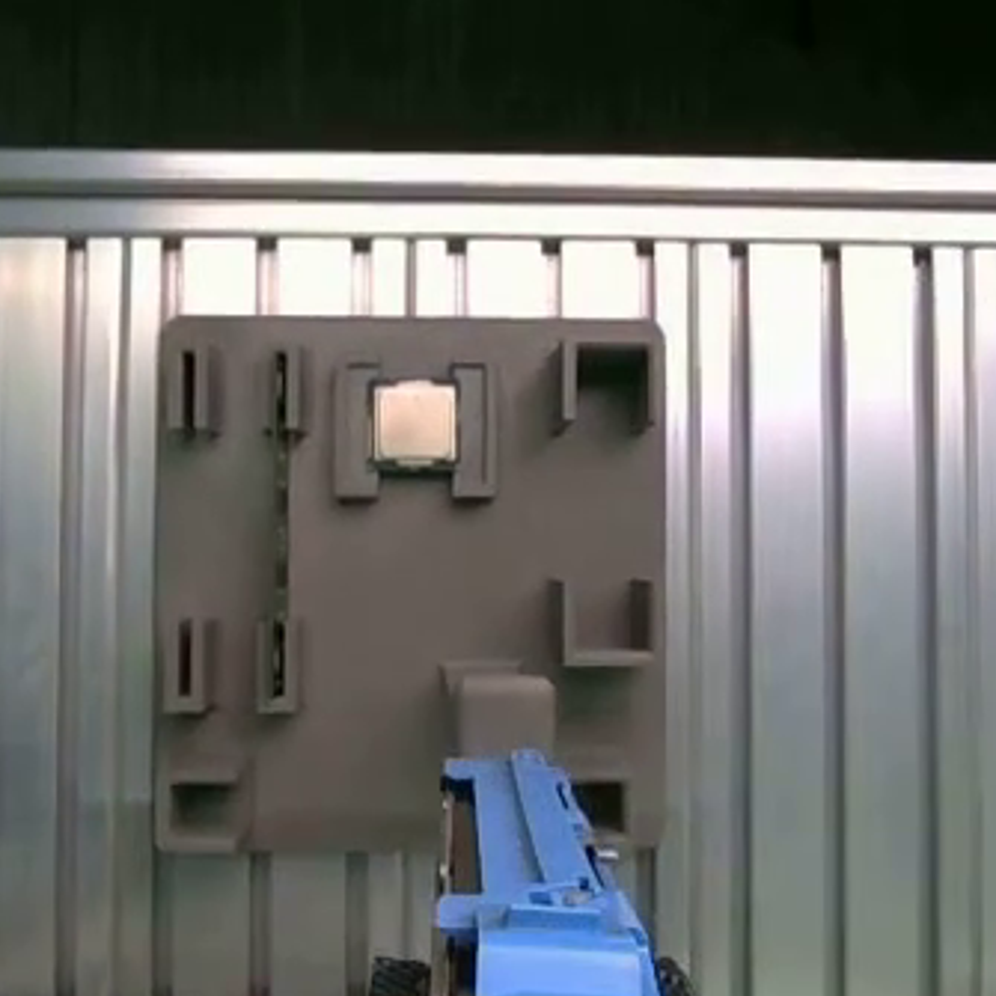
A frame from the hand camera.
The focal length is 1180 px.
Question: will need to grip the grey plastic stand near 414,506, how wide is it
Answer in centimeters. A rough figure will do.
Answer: It's about 20 cm across.

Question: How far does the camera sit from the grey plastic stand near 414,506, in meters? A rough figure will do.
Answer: 0.48 m or so.

